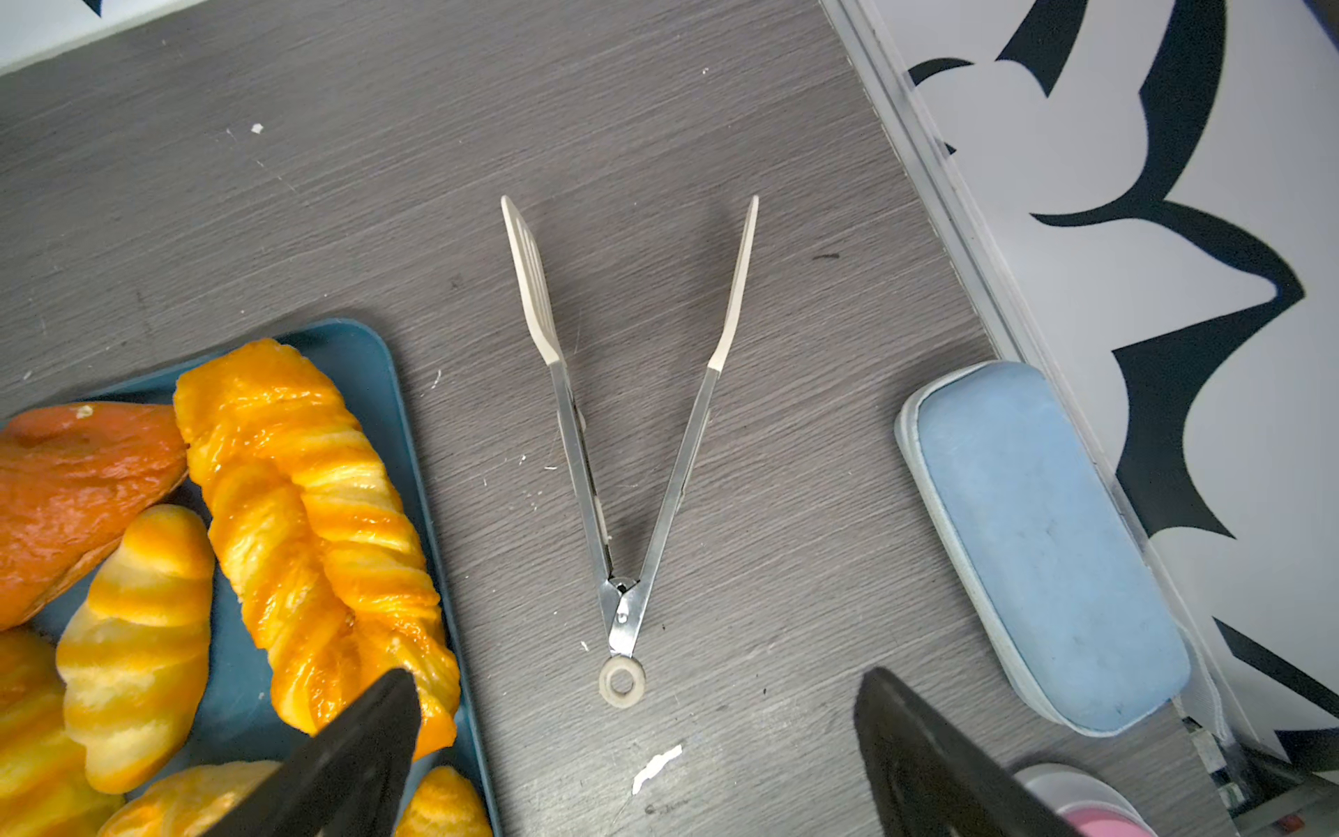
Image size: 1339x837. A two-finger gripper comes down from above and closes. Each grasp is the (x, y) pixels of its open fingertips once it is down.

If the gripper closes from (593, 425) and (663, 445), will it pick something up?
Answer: No

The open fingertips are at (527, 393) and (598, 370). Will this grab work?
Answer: Yes

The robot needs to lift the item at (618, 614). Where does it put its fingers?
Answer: [[557, 446], [714, 438]]

